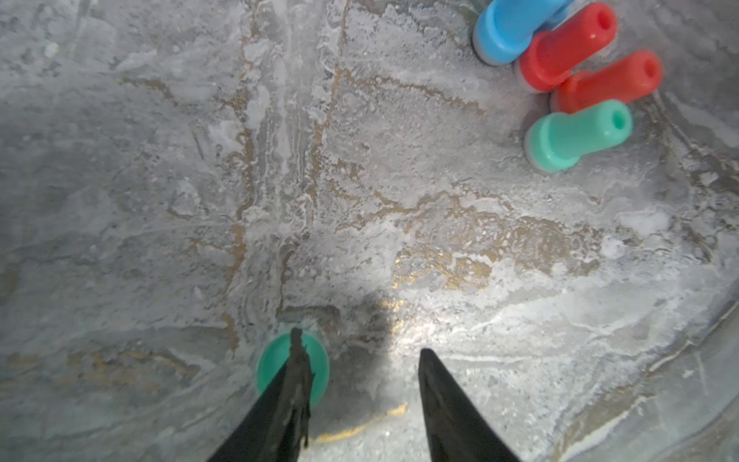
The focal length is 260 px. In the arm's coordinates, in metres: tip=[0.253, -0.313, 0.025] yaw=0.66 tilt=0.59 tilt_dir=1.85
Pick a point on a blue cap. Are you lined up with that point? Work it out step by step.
Blue cap: pixel (509, 21)
Going straight down, the gripper lands at: (356, 347)
Error right in the picture: about 0.065 m
Error up in the picture: about 0.133 m
Picture right, in the arm's axes = (cos(yaw), sin(yaw)) = (cos(0.66), sin(0.66)) = (0.790, 0.613)
Picture up, in the arm's axes = (-sin(yaw), cos(yaw)) = (-0.613, 0.790)
Move = error right * picture right + error up * picture up = 0.065 * (0.790, 0.613) + 0.133 * (-0.613, 0.790) = (-0.030, 0.145) m
New position = tip + move = (0.253, -0.313) + (-0.030, 0.145) = (0.223, -0.168) m
Distance to move = sqrt((-0.030)^2 + 0.145^2) = 0.148 m
Lined up (within 0.02 m)? 0.148 >= 0.02, so no
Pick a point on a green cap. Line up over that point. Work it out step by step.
Green cap: pixel (563, 137)
Going straight down, the gripper lands at: (356, 347)
Error right in the picture: about 0.089 m
Error up in the picture: about 0.085 m
Picture right, in the arm's axes = (cos(yaw), sin(yaw)) = (cos(0.66), sin(0.66)) = (0.790, 0.613)
Picture up, in the arm's axes = (-sin(yaw), cos(yaw)) = (-0.613, 0.790)
Move = error right * picture right + error up * picture up = 0.089 * (0.790, 0.613) + 0.085 * (-0.613, 0.790) = (0.018, 0.122) m
New position = tip + move = (0.253, -0.313) + (0.018, 0.122) = (0.271, -0.191) m
Distance to move = sqrt(0.018^2 + 0.122^2) = 0.123 m
Lined up to begin with (within 0.02 m)? 0.123 >= 0.02, so no
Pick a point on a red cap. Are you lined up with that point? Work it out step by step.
Red cap: pixel (629, 79)
Going straight down, the gripper lands at: (356, 347)
Error right in the picture: about 0.107 m
Error up in the picture: about 0.104 m
Picture right, in the arm's axes = (cos(yaw), sin(yaw)) = (cos(0.66), sin(0.66)) = (0.790, 0.613)
Picture up, in the arm's axes = (-sin(yaw), cos(yaw)) = (-0.613, 0.790)
Move = error right * picture right + error up * picture up = 0.107 * (0.790, 0.613) + 0.104 * (-0.613, 0.790) = (0.021, 0.148) m
New position = tip + move = (0.253, -0.313) + (0.021, 0.148) = (0.274, -0.165) m
Distance to move = sqrt(0.021^2 + 0.148^2) = 0.149 m
Lined up (within 0.02 m)? 0.149 >= 0.02, so no
